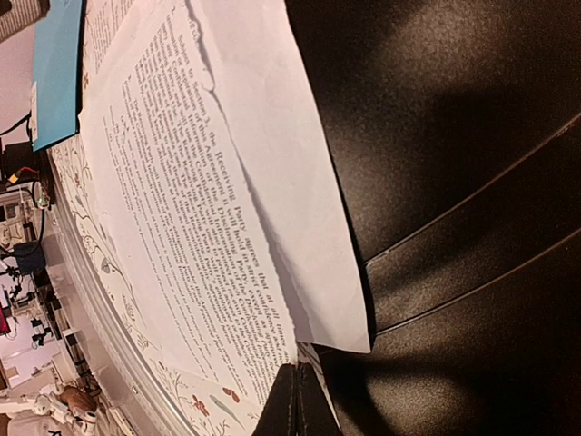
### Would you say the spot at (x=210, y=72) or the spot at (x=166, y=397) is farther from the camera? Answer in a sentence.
For the spot at (x=210, y=72) versus the spot at (x=166, y=397), the deeper object is the spot at (x=166, y=397).

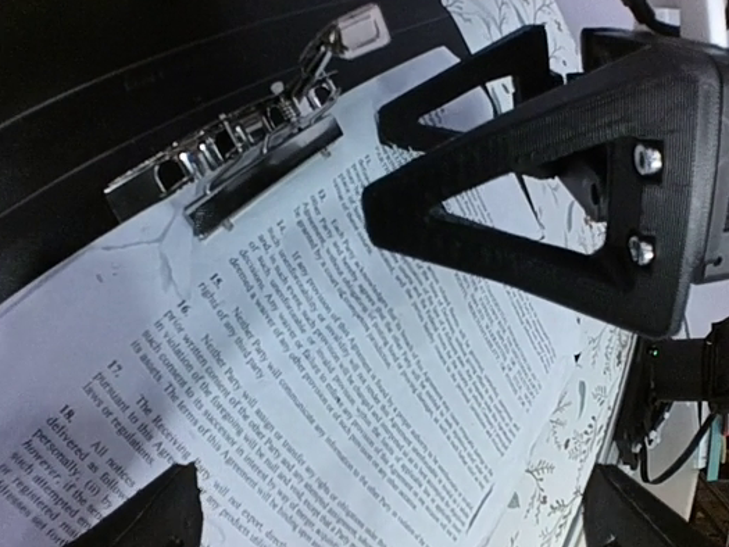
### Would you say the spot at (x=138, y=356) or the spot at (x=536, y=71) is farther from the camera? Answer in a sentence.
For the spot at (x=138, y=356) versus the spot at (x=536, y=71), the deeper object is the spot at (x=536, y=71).

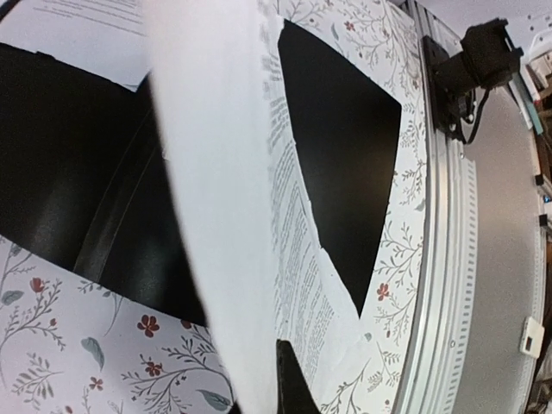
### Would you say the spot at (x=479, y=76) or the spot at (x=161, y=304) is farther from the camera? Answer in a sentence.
For the spot at (x=479, y=76) versus the spot at (x=161, y=304), the deeper object is the spot at (x=479, y=76).

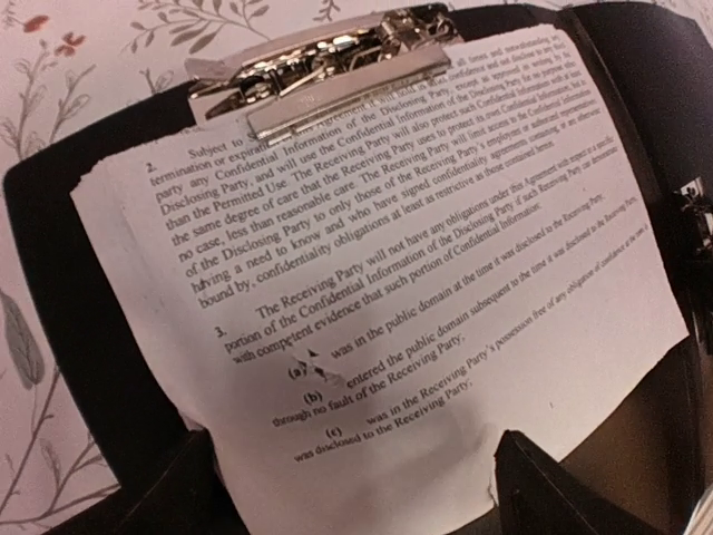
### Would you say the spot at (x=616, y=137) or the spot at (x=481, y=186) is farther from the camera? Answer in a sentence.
For the spot at (x=616, y=137) versus the spot at (x=481, y=186), the deeper object is the spot at (x=616, y=137).

